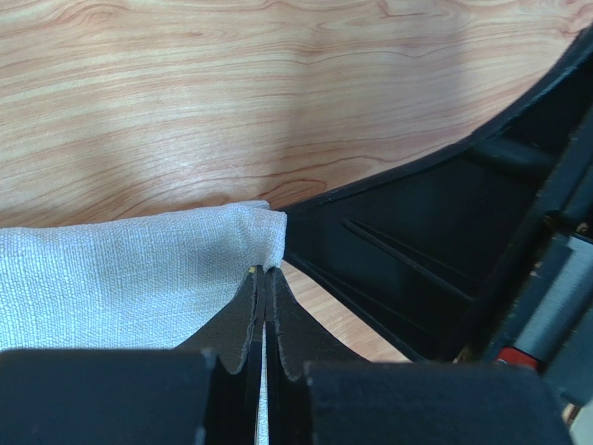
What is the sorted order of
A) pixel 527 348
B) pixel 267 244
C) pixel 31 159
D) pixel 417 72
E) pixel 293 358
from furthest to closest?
pixel 417 72 > pixel 267 244 > pixel 31 159 > pixel 527 348 > pixel 293 358

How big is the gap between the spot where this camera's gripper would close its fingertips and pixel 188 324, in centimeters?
3.5

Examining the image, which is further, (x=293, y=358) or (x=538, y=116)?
(x=538, y=116)

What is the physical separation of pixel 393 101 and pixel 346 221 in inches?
3.00

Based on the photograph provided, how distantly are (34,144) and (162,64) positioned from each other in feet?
0.16

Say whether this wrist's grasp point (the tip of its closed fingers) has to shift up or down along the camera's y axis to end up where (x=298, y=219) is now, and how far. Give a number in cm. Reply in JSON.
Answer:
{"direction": "up", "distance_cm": 2.1}

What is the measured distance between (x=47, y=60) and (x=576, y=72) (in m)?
0.14

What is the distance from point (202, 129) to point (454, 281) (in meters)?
0.10

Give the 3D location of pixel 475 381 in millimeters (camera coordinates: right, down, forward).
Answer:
(14, 13, 33)

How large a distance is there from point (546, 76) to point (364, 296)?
0.08 meters

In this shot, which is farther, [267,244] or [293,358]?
[267,244]

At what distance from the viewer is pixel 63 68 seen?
0.12 metres

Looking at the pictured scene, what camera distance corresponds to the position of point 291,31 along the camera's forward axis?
0.502 ft

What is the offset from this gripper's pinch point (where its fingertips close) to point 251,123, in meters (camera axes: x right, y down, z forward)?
(-0.006, -0.058, 0.004)

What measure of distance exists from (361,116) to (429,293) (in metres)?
0.09

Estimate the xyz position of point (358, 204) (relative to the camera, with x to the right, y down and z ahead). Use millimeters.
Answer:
(20, -6, 133)

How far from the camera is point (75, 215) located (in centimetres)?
13.0

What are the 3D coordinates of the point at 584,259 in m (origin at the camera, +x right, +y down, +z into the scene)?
(0.062, 0.008, 0.091)

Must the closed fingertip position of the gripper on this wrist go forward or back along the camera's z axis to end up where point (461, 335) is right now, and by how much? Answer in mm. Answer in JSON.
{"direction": "back", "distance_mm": 37}

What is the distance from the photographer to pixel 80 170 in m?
0.13

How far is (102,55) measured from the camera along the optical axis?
0.12 metres

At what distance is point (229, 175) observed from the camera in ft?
0.50

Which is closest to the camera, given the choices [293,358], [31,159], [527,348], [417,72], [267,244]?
[293,358]

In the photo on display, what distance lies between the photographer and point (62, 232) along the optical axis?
12.4cm

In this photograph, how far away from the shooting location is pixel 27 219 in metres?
0.12

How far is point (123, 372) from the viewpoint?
31 millimetres

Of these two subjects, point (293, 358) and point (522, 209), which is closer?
point (293, 358)
